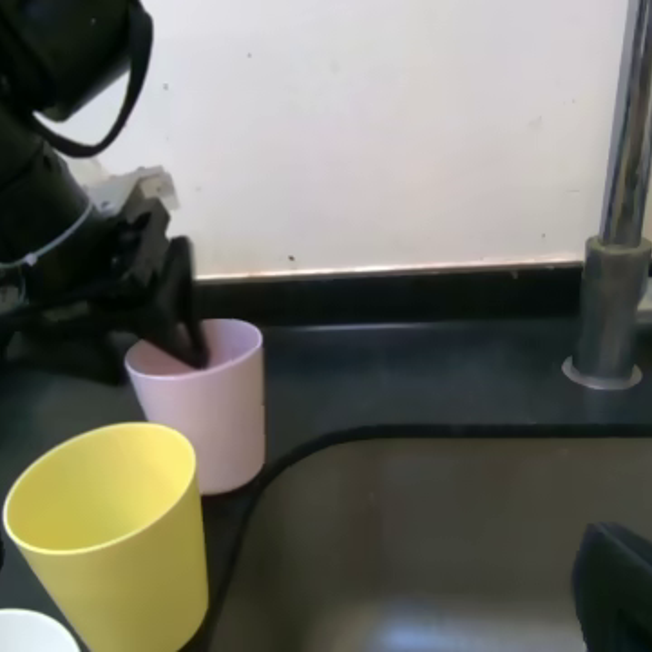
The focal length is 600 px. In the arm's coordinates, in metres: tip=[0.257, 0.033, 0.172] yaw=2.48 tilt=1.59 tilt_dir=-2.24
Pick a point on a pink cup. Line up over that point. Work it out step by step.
Pink cup: pixel (209, 408)
Where the gripper would land: below the image
Error right in the image ≈ -0.057 m
Error up in the image ≈ 0.180 m
Image right, in the arm's axes = (cos(yaw), sin(yaw)) = (cos(2.48), sin(2.48)) = (-0.789, 0.614)
Image up, in the arm's axes = (-sin(yaw), cos(yaw)) = (-0.614, -0.789)
Move = error right × image right + error up × image up = -0.057 × (-0.789, 0.614) + 0.180 × (-0.614, -0.789) = (-0.066, -0.177) m
New position = tip + move = (0.257, 0.033) + (-0.066, -0.177) = (0.191, -0.144) m
Length of the move = √((-0.066)² + (-0.177)²) = 0.189 m
Lined up already (within 0.02 m)? 0.189 ≥ 0.02, so no
